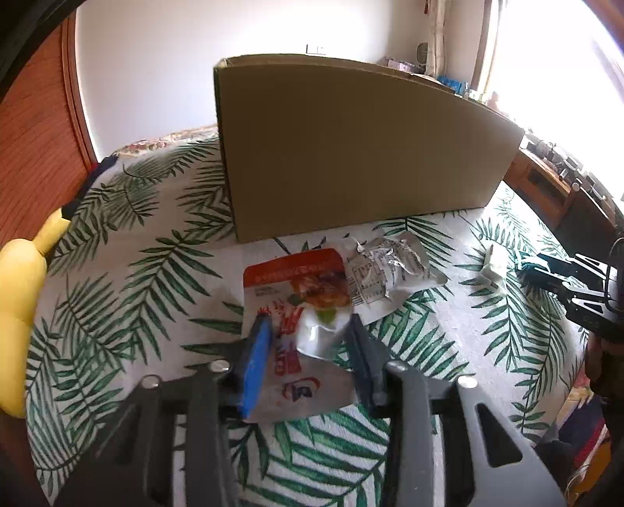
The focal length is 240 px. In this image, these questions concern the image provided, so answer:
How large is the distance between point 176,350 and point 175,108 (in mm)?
2012

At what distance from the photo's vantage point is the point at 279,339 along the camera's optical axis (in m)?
0.106

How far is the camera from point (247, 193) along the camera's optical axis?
0.140 m

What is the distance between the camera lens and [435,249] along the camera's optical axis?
0.189 metres

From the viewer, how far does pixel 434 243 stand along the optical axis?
0.637 feet

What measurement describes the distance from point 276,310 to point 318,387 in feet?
0.138

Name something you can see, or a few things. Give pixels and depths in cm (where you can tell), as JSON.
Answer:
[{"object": "big cardboard box", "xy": [351, 148], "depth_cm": 13.5}, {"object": "yellow plush toy", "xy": [19, 296]}, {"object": "silver packet", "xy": [390, 273], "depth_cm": 14.5}, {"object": "red-and-white snack pouch", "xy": [296, 307], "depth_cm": 11.3}]

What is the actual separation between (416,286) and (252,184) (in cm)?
12.0

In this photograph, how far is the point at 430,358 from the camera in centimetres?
12.6

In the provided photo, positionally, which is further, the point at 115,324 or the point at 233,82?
the point at 115,324

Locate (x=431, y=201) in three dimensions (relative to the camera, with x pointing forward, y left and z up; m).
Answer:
(0.203, -0.115, 0.055)

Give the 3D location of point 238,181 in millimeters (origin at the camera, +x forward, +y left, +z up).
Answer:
(131, 42, 46)

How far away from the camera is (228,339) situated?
4.95 inches

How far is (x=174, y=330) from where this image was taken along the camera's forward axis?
124mm

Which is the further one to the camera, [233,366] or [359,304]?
[359,304]

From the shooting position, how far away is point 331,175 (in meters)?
0.149

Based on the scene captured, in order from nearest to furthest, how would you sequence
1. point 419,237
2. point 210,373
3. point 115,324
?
point 210,373
point 115,324
point 419,237

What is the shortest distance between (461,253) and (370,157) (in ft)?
0.411
